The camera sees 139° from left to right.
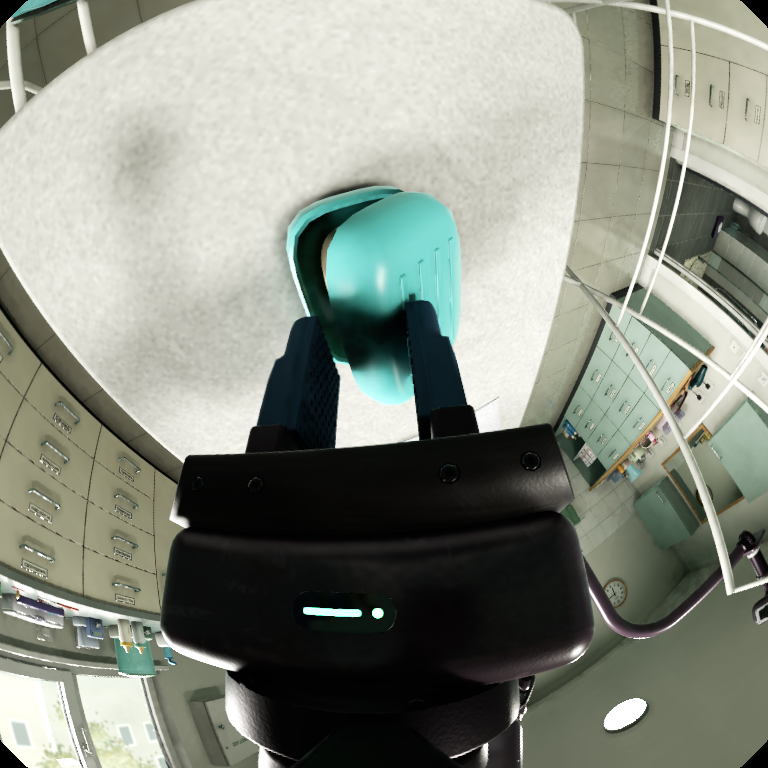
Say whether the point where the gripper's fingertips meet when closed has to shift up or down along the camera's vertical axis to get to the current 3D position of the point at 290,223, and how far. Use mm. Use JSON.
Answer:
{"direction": "up", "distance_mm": 64}

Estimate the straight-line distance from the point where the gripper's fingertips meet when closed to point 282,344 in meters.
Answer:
0.08

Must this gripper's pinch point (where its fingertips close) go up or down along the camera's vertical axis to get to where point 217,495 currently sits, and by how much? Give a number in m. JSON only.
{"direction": "down", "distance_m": 0.043}

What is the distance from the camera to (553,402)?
2.73 m

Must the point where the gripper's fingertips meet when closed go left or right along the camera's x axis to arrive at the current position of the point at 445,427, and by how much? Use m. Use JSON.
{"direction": "right", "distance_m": 0.021}

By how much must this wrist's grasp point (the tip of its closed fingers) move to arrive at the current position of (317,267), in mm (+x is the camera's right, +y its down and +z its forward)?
(-29, -46, 29)

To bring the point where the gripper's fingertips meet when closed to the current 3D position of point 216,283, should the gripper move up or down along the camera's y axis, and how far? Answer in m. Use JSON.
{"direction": "up", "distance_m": 0.036}

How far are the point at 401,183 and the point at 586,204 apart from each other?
5.685 ft

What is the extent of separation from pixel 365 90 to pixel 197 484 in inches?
6.70

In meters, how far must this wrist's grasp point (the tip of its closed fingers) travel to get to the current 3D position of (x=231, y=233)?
0.09

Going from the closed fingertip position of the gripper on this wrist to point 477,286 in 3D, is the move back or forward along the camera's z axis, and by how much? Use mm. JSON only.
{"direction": "forward", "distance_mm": 85}

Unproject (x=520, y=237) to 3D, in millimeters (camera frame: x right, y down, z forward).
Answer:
(98, -105, 196)

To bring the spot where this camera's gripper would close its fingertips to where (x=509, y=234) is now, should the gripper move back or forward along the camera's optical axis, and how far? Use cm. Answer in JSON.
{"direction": "forward", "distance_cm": 6.1}

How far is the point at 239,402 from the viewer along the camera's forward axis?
0.21m

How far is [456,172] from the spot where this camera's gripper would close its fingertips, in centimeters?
11.5

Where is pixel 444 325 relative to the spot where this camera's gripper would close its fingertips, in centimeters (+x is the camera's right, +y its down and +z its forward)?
(3.6, -1.2, 2.3)

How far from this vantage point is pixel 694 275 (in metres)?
1.46

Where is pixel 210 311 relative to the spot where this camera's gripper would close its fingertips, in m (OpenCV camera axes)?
(-0.090, -0.024, 0.024)

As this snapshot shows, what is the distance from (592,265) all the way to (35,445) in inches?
111.44

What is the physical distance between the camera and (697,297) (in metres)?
1.41
